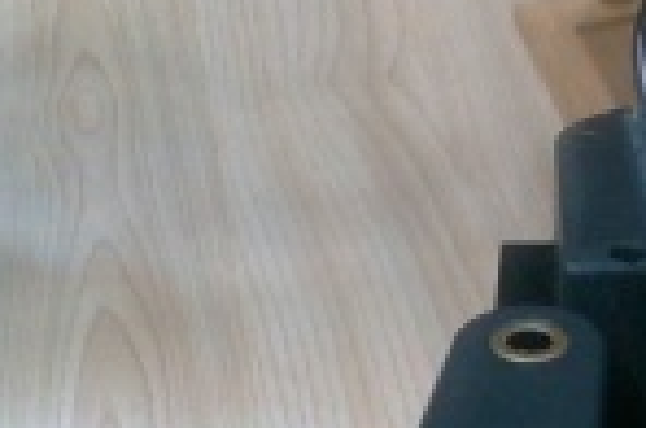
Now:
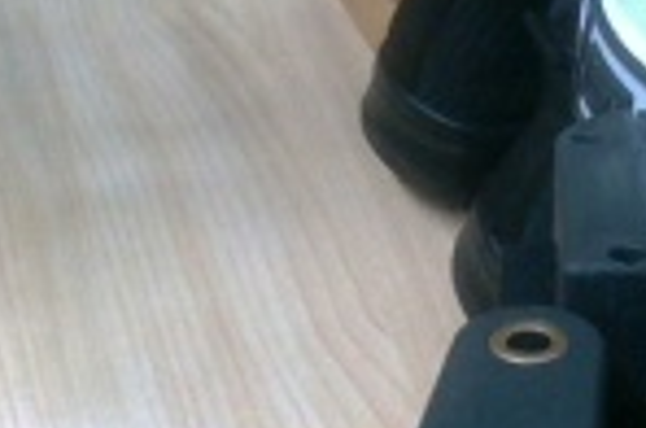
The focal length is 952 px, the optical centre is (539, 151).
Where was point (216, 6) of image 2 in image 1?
[404, 89]
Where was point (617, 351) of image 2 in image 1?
on the gripper
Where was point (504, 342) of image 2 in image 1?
on the gripper
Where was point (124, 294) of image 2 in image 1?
out of view
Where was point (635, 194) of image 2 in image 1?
on the gripper
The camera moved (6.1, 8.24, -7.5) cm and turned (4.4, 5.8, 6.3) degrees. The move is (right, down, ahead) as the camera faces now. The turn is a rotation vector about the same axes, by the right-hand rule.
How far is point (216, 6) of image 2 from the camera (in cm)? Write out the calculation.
In image 1: (404, 89)
Lens distortion: small
Corrected for the turn = (404, 89) rotated by (-4.4, -5.8, -6.3) degrees = (302, 182)
Disparity in y = 182 - 6 = 176 px
Pixels from centre = 182 - 151 = 31 px
Depth = (focal length · move down - pixels from centre · move ahead) / disparity = (952 · 8.24 - 31 · (-7.5)) / 176 = (7844.48 - (-232.5)) / 176 = 8076.98 / 176 = 45.9 cm
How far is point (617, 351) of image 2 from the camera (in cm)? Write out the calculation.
In image 1: it moves with the camera, so can't triangulate
Depth ≈ 8.3 cm
